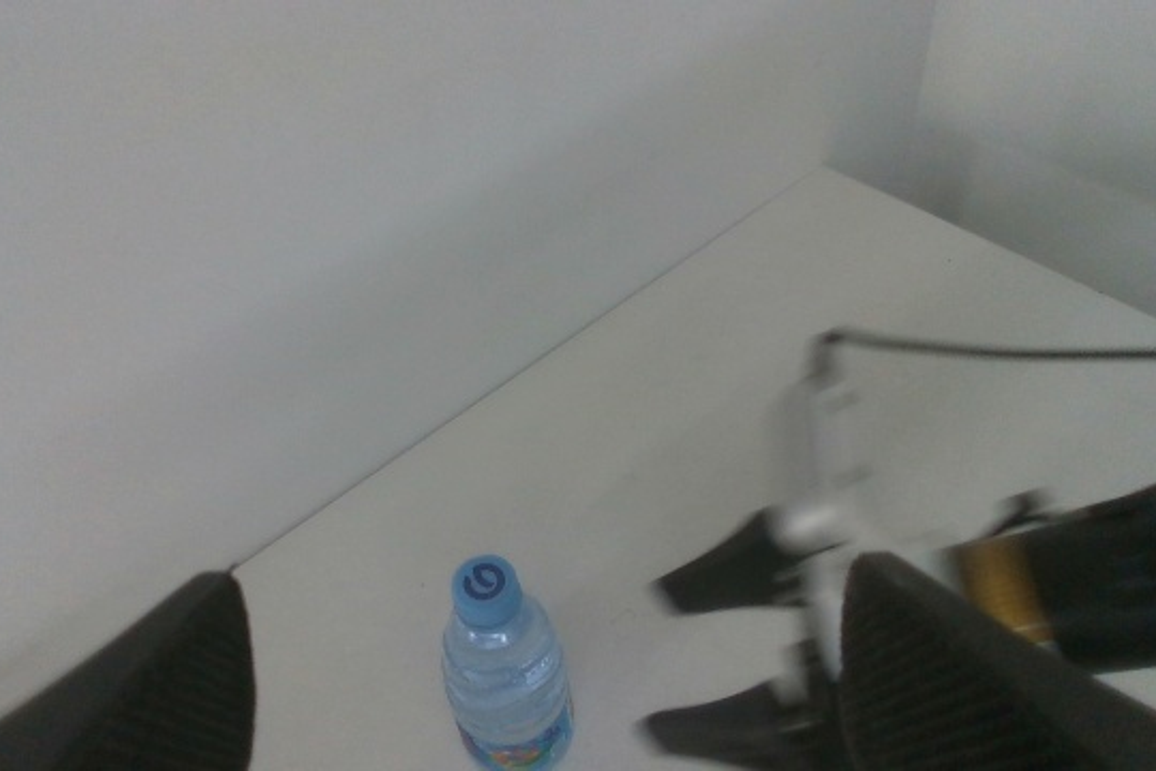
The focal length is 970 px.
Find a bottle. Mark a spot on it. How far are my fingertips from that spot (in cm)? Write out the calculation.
Where the fingertips would meet: pixel (554, 623), depth ≈ 11.9 cm
Bottle: pixel (512, 690), depth ≈ 47.9 cm
Ahead = object depth - fingertip depth = 47.9 - 11.9 = 36.0 cm
Right of the fingertips ≈ -1.0 cm
Down from the fingertips ≈ 12.0 cm
Distance = sqrt(ahead^2 + right^2 + down^2) = sqrt(36.0^2 + (-1.0)^2 + 12.0^2) = 38.0 cm
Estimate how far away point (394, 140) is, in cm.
57.1
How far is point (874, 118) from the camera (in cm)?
92.3
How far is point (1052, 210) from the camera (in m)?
0.923
